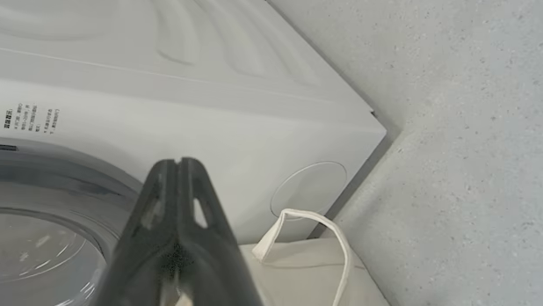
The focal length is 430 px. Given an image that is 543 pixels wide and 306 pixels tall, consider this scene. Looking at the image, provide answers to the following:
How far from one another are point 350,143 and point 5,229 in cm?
46.6

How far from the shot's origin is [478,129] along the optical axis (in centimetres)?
56.3

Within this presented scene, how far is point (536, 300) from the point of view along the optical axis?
0.491 meters

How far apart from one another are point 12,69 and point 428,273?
0.538 m

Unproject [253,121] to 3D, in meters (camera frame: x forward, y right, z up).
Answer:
(0.517, -0.023, 0.037)

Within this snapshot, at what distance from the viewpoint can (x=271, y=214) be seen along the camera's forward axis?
656 millimetres

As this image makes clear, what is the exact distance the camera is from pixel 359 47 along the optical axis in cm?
72.3

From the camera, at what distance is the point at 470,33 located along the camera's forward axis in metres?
0.583

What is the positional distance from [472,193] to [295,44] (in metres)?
0.350

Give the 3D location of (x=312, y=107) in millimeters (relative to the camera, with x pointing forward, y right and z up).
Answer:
(571, 49, 58)

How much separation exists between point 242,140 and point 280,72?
129mm

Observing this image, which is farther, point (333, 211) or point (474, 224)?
point (333, 211)

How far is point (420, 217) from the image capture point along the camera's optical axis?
24.00 inches

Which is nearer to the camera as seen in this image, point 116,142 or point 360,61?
point 116,142

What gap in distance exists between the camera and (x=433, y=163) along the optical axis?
23.80 inches

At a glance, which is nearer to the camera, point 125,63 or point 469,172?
point 125,63

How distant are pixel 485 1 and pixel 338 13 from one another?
247mm

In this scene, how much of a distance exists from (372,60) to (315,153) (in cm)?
19.5

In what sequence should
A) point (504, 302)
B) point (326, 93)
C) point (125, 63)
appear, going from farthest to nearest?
point (326, 93)
point (504, 302)
point (125, 63)

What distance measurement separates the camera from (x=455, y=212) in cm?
57.3

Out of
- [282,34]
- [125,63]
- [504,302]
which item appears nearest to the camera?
[125,63]

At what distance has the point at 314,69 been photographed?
0.683 meters

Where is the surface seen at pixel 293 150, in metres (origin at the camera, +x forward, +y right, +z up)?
(0.583, 0.026, 0.003)
